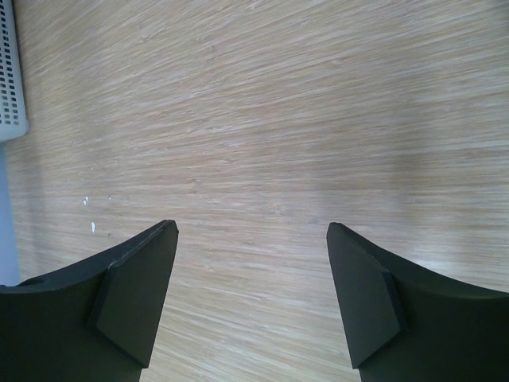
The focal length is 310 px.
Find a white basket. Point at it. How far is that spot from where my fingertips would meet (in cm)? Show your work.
Where the fingertips would meet: pixel (249, 228), depth ≈ 14.9 cm
White basket: pixel (13, 115), depth ≈ 54.4 cm
Ahead = object depth − fingertip depth = 54.4 − 14.9 = 39.5 cm
Right of the fingertips ≈ -42.6 cm
Down from the fingertips ≈ -15.0 cm
Distance = √(ahead² + right² + down²) = √(39.5² + (-42.6)² + (-15.0)²) = 60.0 cm
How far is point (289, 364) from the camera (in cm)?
29.0
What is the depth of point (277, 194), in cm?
27.9
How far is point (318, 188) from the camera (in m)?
0.26
